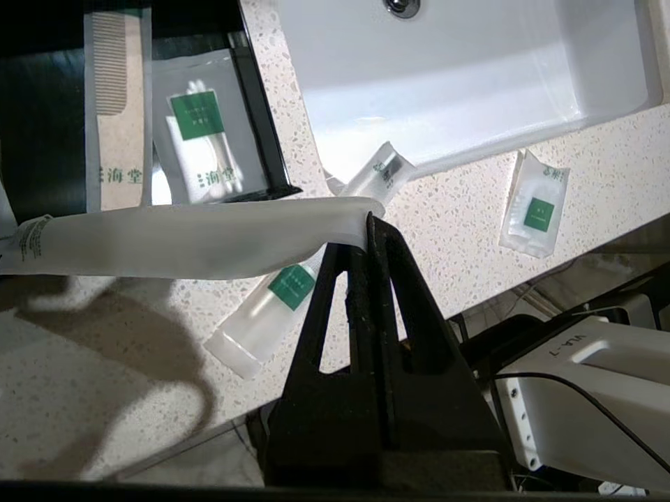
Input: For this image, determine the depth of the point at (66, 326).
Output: 28.4 cm or so.
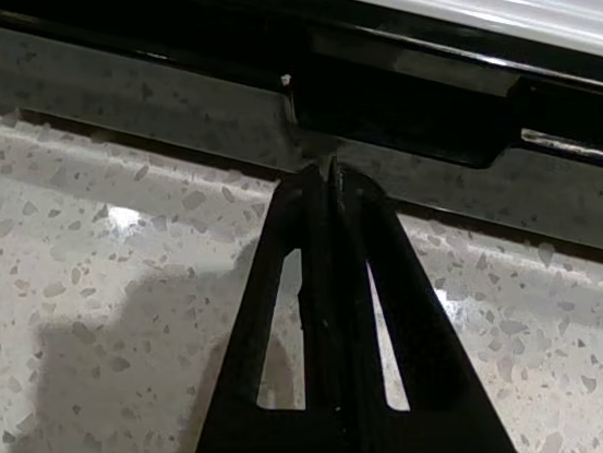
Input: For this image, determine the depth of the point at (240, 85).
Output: 14.2 cm or so.
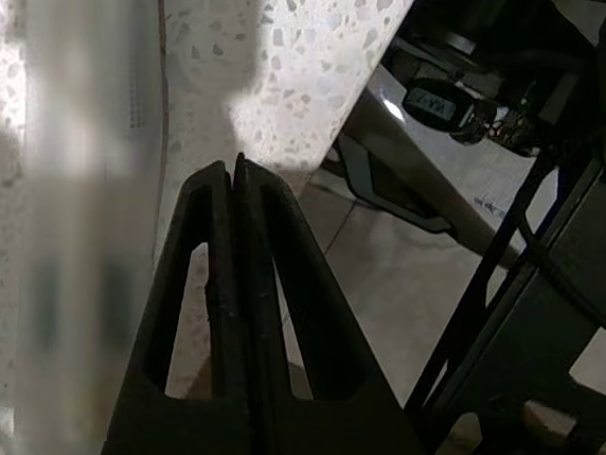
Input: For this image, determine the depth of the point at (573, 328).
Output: 33.3 cm or so.
